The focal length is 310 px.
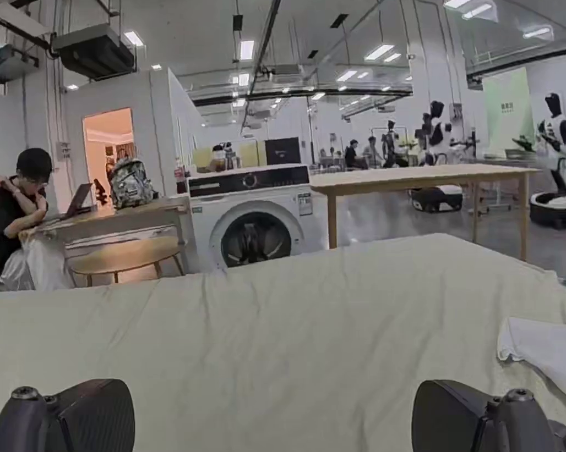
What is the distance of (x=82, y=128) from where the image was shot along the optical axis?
5.49 metres

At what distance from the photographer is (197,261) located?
4.874 ft

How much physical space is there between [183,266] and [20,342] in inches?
48.05

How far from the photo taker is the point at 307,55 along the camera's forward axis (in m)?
8.26

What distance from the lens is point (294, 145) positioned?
26.613ft

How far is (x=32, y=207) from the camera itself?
1.38 meters

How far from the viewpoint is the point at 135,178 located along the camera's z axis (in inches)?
61.60

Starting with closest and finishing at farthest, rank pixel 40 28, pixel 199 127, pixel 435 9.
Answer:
pixel 40 28
pixel 435 9
pixel 199 127

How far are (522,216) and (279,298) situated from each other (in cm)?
219.6

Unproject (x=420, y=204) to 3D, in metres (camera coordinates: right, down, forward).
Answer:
(1.935, -0.316, 4.132)

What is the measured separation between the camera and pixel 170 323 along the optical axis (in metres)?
0.62

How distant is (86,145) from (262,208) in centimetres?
601.6

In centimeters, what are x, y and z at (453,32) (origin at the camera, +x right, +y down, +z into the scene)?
(379.1, -430.7, 545.3)

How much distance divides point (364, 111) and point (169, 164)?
202.96 inches

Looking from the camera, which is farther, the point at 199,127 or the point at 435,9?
the point at 199,127

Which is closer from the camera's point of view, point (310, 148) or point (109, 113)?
point (109, 113)

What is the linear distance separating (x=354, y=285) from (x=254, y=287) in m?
0.25

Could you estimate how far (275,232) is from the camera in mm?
1565

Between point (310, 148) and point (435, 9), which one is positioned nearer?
point (435, 9)

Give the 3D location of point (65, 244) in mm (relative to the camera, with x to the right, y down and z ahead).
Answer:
(-1221, 96, 1481)

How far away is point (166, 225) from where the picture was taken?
162.9cm

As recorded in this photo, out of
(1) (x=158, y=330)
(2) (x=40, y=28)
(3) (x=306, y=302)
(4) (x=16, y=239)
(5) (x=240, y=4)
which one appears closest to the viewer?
(1) (x=158, y=330)

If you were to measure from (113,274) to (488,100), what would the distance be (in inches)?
226.24
